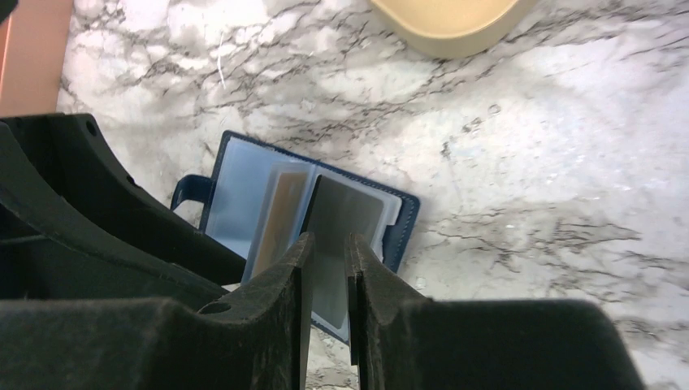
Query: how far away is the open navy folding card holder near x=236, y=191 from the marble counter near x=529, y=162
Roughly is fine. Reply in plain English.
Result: Around 192 millimetres.
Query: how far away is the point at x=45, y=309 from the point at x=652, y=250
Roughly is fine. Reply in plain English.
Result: Around 241 millimetres.
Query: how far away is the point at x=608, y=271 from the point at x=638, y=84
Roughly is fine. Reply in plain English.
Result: Around 100 millimetres.
